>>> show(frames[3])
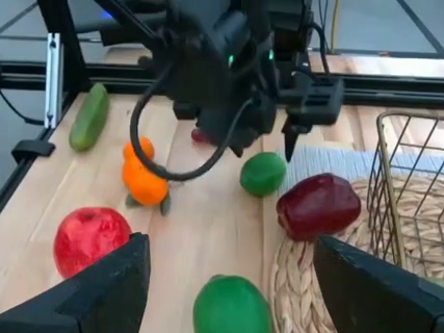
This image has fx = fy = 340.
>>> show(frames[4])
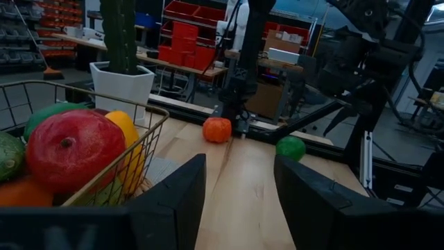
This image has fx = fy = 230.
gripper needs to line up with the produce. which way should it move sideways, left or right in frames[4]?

Left.

